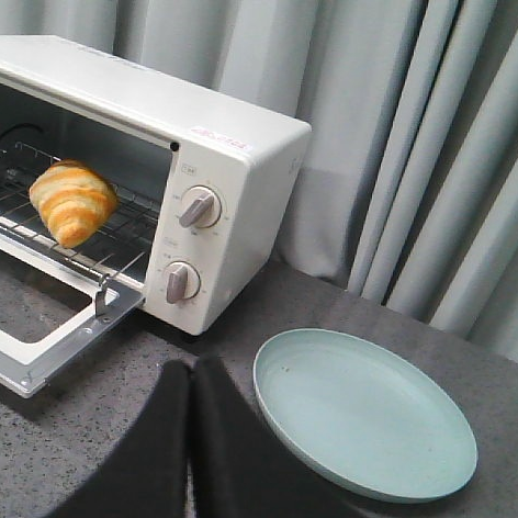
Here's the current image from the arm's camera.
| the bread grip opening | 0.07 m. |
